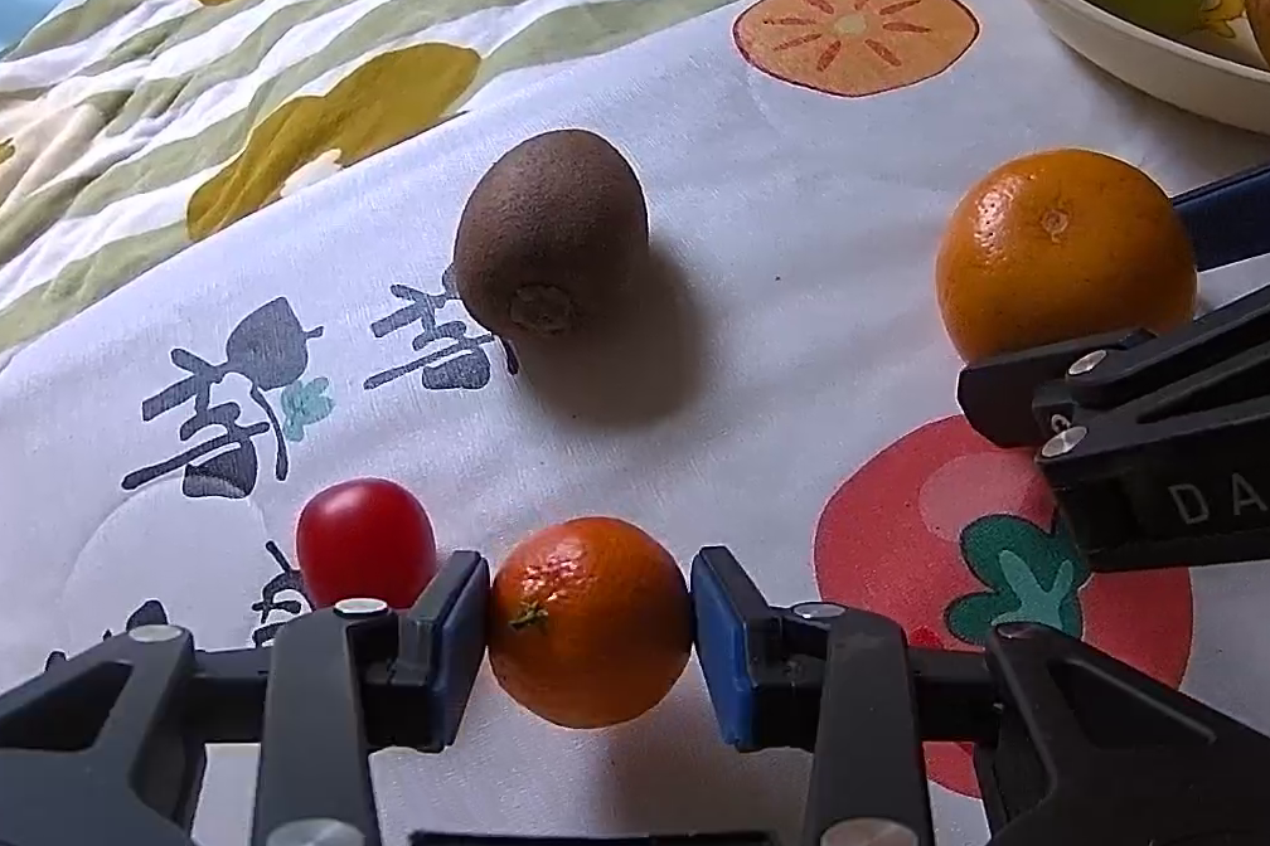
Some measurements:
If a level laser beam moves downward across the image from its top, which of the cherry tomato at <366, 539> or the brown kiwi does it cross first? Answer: the brown kiwi
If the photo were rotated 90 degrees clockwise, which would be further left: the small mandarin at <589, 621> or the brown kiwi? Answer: the small mandarin
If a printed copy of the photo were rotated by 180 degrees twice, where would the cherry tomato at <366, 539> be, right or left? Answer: left
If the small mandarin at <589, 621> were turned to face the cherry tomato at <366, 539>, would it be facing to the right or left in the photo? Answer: left
